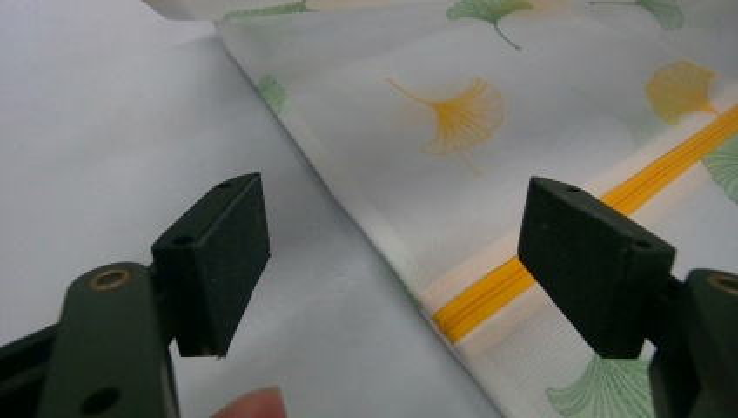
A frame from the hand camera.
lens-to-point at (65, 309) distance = 63 millimeters
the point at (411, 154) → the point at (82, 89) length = 178 millimeters
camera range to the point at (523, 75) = 212 millimeters
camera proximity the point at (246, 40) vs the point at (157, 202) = the point at (157, 202)
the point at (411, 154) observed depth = 181 millimeters
